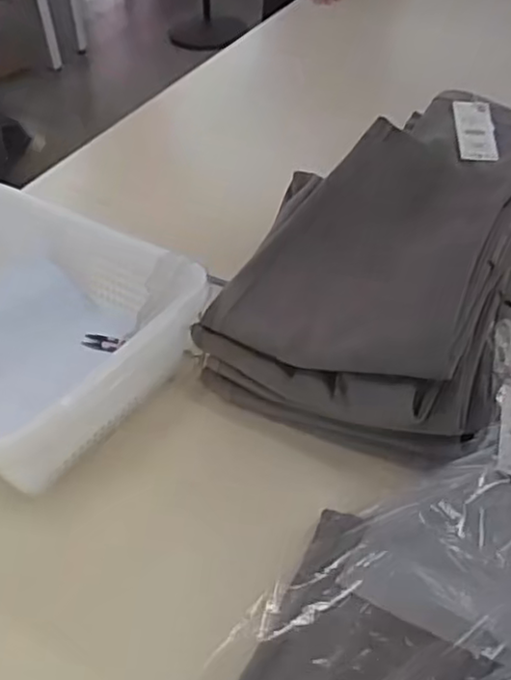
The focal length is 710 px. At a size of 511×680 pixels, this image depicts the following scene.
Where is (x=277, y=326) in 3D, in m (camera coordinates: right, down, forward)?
(0.025, -0.015, 0.813)

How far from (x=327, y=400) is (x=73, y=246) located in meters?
0.405

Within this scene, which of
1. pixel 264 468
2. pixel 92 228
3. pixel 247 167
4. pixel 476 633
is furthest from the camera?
pixel 247 167

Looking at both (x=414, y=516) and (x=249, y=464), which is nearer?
(x=414, y=516)

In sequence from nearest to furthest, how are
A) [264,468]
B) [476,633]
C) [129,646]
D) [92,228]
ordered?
[476,633] < [129,646] < [264,468] < [92,228]

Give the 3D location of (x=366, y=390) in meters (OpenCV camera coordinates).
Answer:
(0.117, 0.054, 0.746)

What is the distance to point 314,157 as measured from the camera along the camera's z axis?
1594mm

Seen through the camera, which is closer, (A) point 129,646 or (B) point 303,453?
(A) point 129,646

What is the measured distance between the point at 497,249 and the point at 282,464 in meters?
0.339

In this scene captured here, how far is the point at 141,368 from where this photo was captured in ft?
2.487

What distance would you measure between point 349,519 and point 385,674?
146mm

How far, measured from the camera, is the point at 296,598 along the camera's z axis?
2.045 ft

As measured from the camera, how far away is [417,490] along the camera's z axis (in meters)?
0.701

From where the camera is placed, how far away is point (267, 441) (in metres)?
0.812

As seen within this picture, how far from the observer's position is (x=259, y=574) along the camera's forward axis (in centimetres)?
73.0

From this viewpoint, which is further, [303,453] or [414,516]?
[303,453]

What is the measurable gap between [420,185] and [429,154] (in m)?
0.063

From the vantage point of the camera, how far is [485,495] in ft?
2.327

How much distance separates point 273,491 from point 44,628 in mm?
275

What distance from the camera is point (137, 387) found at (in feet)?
2.490

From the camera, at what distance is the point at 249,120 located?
1515 mm

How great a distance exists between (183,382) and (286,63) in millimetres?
898

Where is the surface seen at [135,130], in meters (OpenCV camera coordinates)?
(-0.228, -0.394, 1.365)
